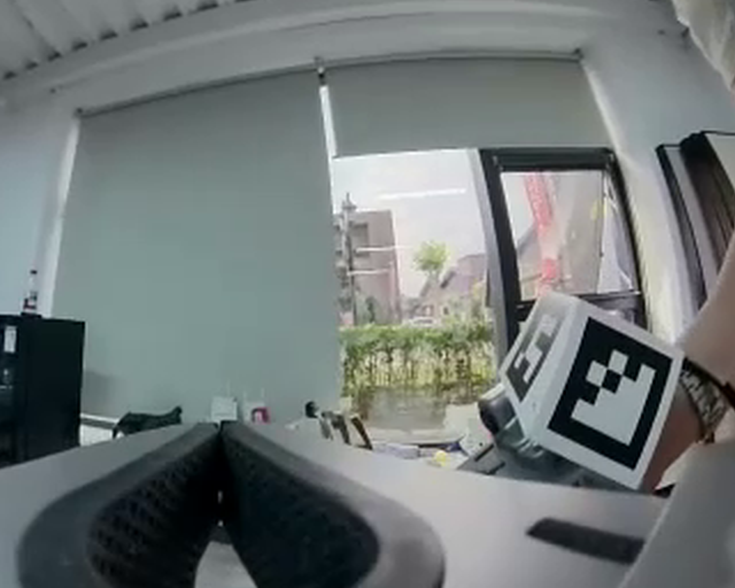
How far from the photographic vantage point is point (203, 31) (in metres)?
1.547

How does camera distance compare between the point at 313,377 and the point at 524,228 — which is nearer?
the point at 313,377

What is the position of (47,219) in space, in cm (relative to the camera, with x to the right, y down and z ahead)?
(-189.3, -44.1, 145.0)

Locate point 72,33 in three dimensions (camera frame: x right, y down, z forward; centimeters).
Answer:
(-173.8, -174.2, 130.1)

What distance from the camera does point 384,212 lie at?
6.312 ft

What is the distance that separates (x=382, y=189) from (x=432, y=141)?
1.325ft

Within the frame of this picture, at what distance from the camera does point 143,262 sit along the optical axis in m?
1.637

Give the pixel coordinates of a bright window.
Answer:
(474, 272)

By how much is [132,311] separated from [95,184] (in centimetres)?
90.0

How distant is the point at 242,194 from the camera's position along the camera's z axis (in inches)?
69.32

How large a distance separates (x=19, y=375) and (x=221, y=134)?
1.672 metres

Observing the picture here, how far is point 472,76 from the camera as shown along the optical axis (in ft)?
6.651

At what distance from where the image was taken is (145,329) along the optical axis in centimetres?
160.5

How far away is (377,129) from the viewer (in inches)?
75.05

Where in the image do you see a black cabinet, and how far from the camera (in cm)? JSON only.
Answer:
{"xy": [19, 391], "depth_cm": 83.7}

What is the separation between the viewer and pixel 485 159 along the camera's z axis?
200.8 cm

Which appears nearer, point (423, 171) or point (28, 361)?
point (28, 361)

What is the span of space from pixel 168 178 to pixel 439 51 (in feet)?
6.102
